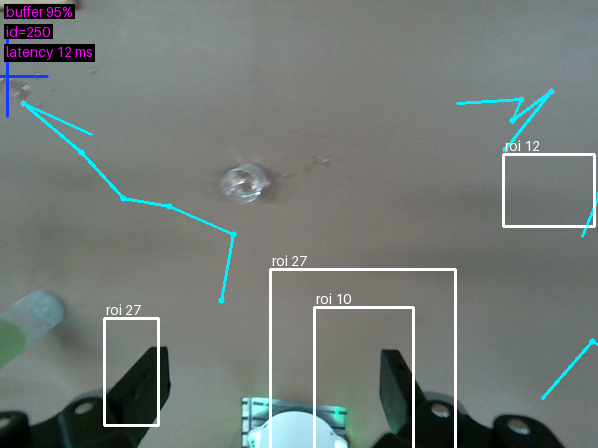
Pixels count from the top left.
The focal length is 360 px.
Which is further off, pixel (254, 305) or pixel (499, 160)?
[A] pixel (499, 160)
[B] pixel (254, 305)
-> B
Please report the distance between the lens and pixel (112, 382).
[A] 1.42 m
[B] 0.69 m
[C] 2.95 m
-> B
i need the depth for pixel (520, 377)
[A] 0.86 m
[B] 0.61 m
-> B
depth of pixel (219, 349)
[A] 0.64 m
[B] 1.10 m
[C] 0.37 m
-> A
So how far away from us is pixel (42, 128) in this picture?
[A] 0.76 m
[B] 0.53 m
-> B
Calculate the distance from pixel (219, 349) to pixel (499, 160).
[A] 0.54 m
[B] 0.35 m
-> A
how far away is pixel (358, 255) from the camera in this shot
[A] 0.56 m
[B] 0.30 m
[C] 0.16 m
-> A
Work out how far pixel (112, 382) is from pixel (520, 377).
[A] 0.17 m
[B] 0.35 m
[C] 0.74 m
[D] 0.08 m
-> C
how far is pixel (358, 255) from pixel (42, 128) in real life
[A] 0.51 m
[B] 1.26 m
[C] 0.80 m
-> A
